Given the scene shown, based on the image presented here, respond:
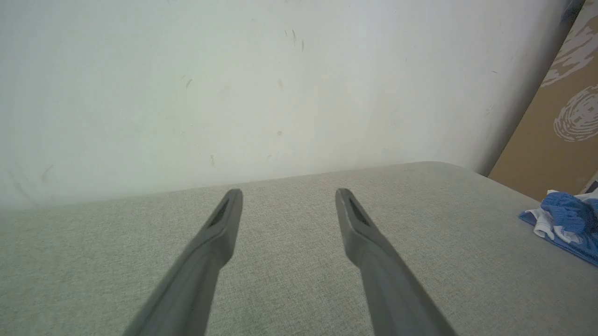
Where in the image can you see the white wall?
(233, 93)

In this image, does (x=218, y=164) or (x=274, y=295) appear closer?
(x=274, y=295)

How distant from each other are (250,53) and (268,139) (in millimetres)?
154

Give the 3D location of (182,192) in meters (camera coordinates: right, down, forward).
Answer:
(-0.156, 0.042, 0.316)

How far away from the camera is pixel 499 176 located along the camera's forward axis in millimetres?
856

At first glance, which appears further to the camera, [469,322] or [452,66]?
[452,66]

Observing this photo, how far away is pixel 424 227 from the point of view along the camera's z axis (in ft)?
0.934

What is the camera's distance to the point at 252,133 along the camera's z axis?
0.427m

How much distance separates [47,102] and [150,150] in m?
0.134

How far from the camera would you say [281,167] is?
49.0cm

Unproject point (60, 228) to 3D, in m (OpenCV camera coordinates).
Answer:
(-0.235, 0.067, 0.220)

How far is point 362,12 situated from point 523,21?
57.4 cm

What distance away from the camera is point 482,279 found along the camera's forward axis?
0.215 m

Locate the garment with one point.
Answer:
(567, 220)

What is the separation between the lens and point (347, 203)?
9.4 cm

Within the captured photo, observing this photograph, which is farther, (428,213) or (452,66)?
(452,66)

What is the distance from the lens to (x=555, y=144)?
2.289ft

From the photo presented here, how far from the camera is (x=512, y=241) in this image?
0.281 meters

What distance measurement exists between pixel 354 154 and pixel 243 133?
279 millimetres
